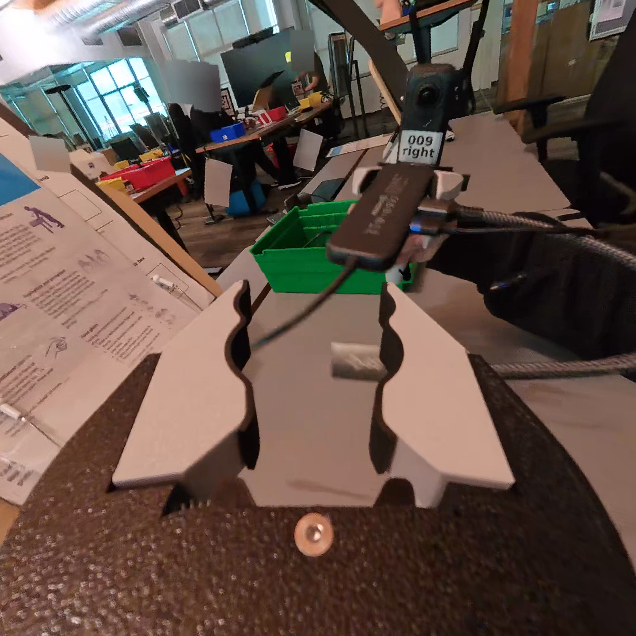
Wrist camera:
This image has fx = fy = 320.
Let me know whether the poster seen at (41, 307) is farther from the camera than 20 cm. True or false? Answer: true
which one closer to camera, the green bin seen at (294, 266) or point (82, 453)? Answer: point (82, 453)
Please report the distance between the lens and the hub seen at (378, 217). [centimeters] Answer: 18.5
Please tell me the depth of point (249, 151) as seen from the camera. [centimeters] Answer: 345.6
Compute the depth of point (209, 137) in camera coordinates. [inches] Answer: 131.8
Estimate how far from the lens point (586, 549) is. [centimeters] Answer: 5.2
